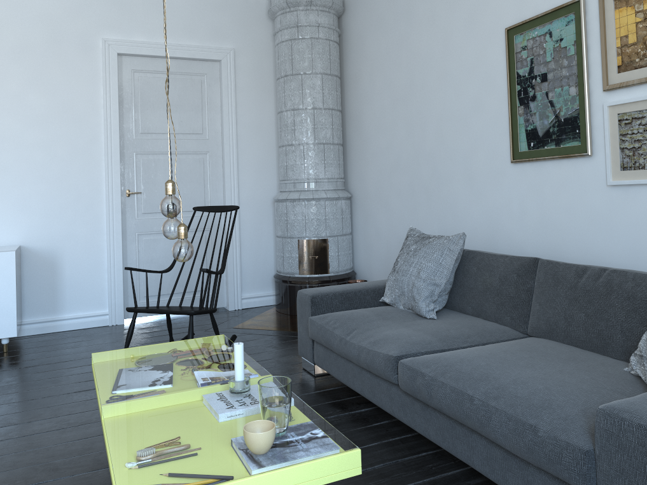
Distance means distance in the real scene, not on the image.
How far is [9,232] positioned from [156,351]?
4.49m

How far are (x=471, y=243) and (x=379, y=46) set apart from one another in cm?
192

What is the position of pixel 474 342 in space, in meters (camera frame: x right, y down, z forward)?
(0.70, 0.46, 2.67)

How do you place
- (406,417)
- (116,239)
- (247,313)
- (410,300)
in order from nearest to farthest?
1. (406,417)
2. (410,300)
3. (116,239)
4. (247,313)

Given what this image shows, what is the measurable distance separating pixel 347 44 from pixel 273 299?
2.53 metres

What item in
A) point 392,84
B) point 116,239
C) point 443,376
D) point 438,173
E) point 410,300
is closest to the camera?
point 443,376

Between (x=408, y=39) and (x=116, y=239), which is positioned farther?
(x=116, y=239)

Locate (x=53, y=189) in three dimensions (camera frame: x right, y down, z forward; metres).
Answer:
(-2.24, -0.44, 4.64)

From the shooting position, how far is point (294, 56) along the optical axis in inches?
191

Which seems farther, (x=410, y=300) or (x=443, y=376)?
(x=410, y=300)

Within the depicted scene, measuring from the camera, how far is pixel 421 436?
2.57 meters

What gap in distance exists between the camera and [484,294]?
3.02 m

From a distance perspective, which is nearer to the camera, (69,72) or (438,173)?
(438,173)

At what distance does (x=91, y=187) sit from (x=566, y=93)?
377 centimetres

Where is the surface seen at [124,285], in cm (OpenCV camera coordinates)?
(-174, 37, 499)

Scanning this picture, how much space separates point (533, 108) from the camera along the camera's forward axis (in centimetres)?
314

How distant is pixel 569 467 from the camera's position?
1.65 metres

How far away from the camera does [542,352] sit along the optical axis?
239cm

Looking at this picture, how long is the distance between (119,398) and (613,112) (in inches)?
304

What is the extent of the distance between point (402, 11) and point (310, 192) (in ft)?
5.60

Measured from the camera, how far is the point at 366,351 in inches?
106

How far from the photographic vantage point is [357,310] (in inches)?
130

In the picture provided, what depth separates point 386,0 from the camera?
442cm
